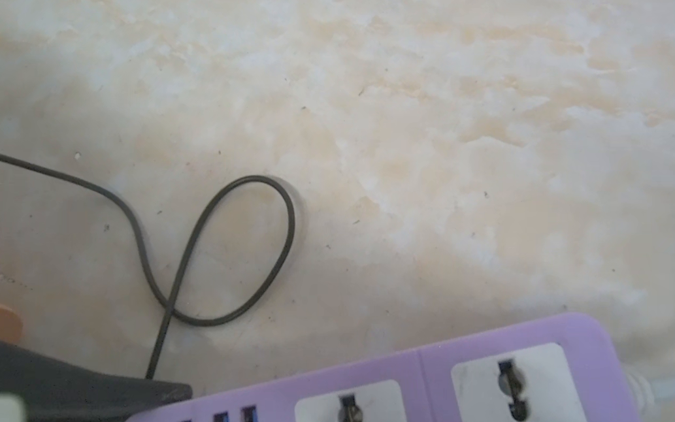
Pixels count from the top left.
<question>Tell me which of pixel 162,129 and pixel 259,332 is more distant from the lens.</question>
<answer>pixel 162,129</answer>
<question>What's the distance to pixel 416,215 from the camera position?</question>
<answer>0.179 m</answer>
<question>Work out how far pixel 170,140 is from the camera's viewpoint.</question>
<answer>0.211 m</answer>
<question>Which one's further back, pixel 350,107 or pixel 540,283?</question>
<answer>pixel 350,107</answer>
